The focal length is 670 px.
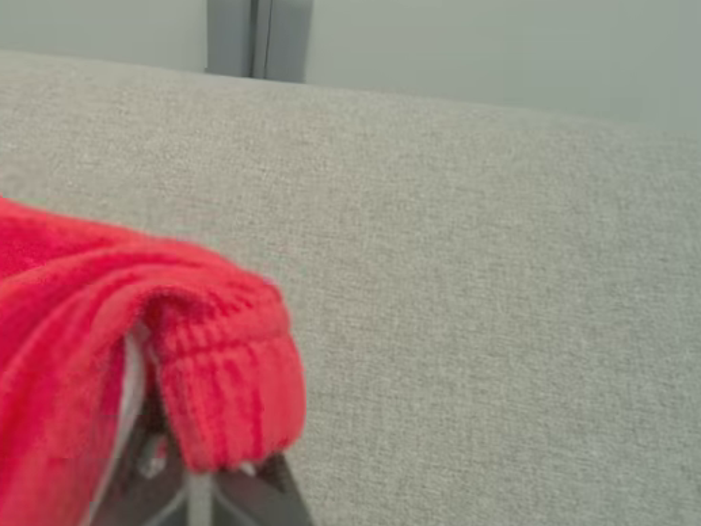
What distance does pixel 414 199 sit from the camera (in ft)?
1.17

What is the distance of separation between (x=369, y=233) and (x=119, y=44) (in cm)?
56.4

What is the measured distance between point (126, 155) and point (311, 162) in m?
0.10

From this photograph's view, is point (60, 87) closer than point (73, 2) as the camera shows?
Yes

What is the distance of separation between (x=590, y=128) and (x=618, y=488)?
22.6 centimetres

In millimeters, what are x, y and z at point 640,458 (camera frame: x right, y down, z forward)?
(109, 76, 284)

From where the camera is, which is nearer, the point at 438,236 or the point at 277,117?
the point at 438,236

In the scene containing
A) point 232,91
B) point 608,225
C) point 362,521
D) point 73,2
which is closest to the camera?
point 362,521

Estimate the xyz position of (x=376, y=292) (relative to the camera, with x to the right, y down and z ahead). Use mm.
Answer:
(11, 14, 310)

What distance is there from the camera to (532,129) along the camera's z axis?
16.52 inches

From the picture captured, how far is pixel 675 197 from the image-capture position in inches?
15.59

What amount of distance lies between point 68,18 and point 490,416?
684mm

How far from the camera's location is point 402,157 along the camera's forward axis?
14.98 inches

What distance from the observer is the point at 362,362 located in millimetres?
284

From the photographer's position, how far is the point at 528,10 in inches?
28.64

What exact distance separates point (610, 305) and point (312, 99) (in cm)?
19.8

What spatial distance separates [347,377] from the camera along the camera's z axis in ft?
0.91

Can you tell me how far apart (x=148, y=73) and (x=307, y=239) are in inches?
7.05

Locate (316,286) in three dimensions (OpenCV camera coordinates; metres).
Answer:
(-0.015, 0.011, 0.304)

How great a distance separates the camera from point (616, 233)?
1.200 feet

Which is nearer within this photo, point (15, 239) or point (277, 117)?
point (15, 239)

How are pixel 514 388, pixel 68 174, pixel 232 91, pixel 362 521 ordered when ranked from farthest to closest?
1. pixel 232 91
2. pixel 68 174
3. pixel 514 388
4. pixel 362 521

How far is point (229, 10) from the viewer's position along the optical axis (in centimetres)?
73.6
